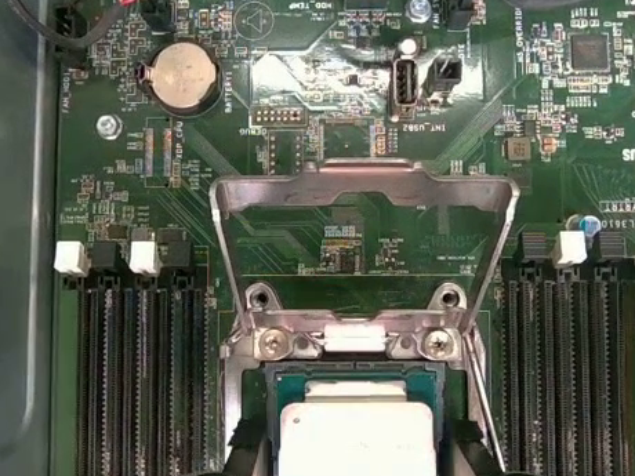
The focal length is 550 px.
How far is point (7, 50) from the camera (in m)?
0.146
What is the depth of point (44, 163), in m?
0.163
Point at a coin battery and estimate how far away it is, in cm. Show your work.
Location: (185, 76)
Edges: (161, 49), (205, 109)
Size in the image = √((205 − 161)² + (109 − 49)²) = 74 px
Real size ≈ 2.3 cm
Distance = focal length × real size ÷ size in the image = 550 × 2.3 ÷ 74 = 17.1 cm
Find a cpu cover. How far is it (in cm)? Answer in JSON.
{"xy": [286, 185], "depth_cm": 10.8}
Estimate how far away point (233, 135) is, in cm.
16.6
